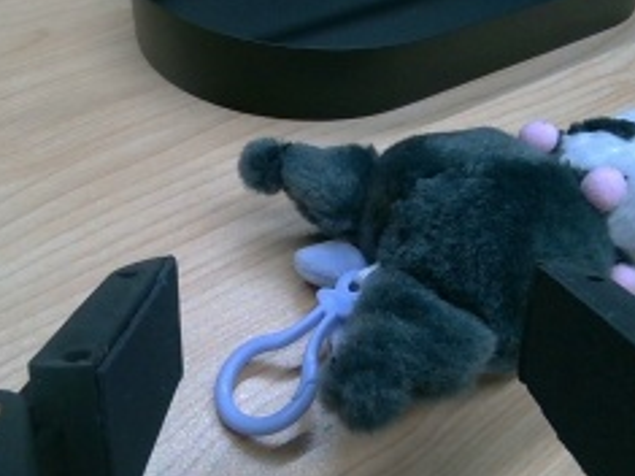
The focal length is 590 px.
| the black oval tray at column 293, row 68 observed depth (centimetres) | 21.7 |
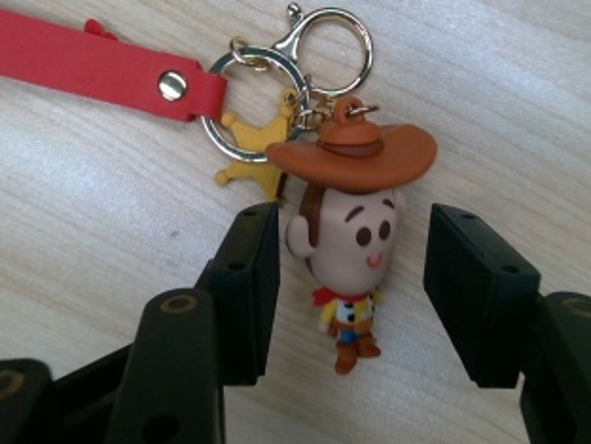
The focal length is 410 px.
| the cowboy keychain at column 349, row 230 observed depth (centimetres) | 8.2 |
